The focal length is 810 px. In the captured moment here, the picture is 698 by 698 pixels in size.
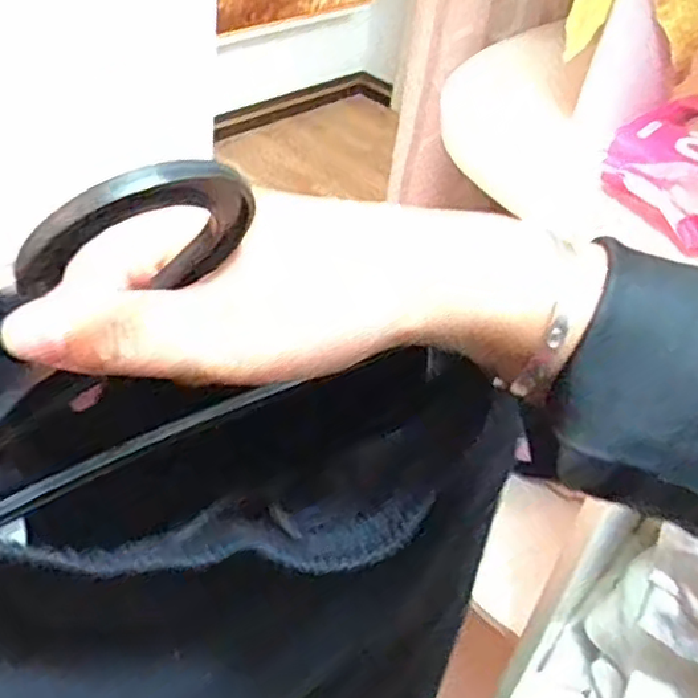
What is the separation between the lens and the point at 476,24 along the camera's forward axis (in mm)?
846

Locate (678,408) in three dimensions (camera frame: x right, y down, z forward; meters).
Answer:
(0.100, 0.018, 0.249)

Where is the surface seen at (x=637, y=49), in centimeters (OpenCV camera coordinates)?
(22.6, -23.5, 62.0)

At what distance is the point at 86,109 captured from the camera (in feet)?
6.20

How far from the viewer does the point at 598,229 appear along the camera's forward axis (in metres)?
0.66

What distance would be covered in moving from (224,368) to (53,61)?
1818mm

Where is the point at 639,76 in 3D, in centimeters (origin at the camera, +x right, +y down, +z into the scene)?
(23.2, -21.8, 63.3)

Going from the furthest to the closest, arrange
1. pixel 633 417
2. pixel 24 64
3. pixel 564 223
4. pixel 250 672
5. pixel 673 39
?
1. pixel 24 64
2. pixel 564 223
3. pixel 673 39
4. pixel 250 672
5. pixel 633 417

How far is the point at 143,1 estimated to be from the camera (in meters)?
1.79

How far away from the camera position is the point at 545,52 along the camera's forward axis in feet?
2.31

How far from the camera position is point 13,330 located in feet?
0.73

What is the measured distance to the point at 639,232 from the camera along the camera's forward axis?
61.5 centimetres

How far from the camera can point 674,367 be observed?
0.812 ft

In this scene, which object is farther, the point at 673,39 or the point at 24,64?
the point at 24,64

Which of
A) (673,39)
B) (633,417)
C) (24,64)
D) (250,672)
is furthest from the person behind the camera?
(24,64)

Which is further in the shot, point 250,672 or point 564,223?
point 564,223

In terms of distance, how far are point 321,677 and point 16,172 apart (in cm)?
172.6

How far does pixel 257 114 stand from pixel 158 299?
2.30 meters

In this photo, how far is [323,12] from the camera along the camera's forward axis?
2659 mm

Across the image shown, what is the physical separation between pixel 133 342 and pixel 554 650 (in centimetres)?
78.0

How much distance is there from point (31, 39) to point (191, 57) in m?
0.36

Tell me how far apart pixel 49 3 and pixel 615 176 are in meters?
1.57

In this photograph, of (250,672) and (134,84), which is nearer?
(250,672)
